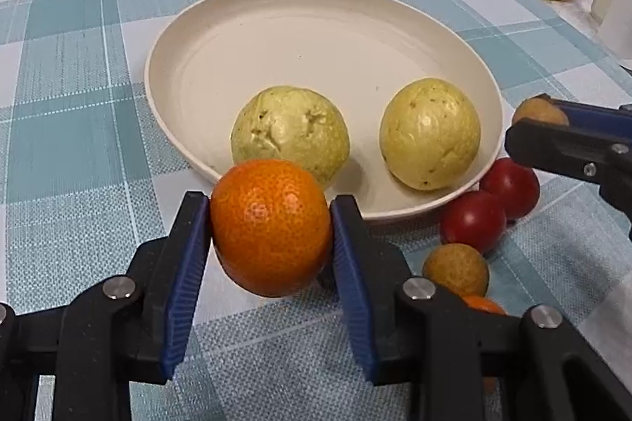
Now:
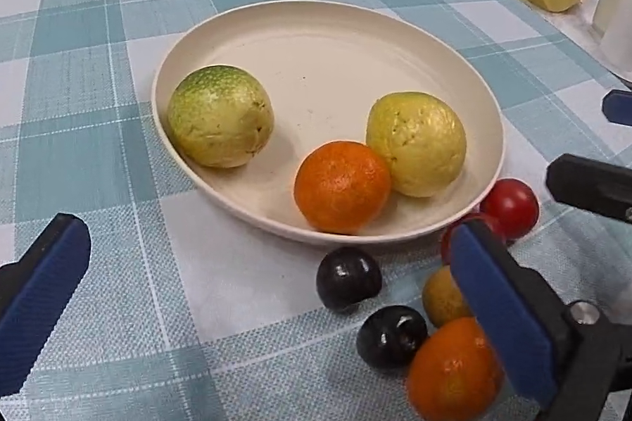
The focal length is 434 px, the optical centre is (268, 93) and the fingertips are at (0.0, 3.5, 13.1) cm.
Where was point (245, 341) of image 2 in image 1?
[239, 322]
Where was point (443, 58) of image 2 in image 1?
[442, 39]
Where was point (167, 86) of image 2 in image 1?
[161, 66]
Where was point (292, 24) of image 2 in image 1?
[288, 5]
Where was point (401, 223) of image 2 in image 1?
[402, 202]
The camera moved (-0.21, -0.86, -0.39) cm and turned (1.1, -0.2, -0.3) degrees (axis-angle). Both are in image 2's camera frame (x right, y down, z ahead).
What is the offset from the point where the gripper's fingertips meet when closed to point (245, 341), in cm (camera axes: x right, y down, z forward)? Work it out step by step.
Match in image 1: (239, 322)
Lens distortion: too large to triangulate
Depth ~ 17.1 cm
Right of the camera ~ -1.0 cm
Down from the camera ~ 11.1 cm
Offset = (right, down, depth) - fingertips = (-1.0, 11.1, 17.1) - (0.0, 3.5, 13.1) = (-1.0, 7.6, 4.0) cm
Would the fingertips close on that exact spot? no
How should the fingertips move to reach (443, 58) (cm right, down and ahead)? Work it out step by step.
Match in image 1: (442, 39)
Lens distortion: too large to triangulate
Depth ~ 31.5 cm
Right of the camera ~ 13.6 cm
Down from the camera ~ -2.7 cm
Offset = (right, down, depth) - fingertips = (13.6, -2.7, 31.5) - (0.0, 3.5, 13.1) = (13.6, -6.2, 18.4) cm
Would the fingertips close on that exact spot? no
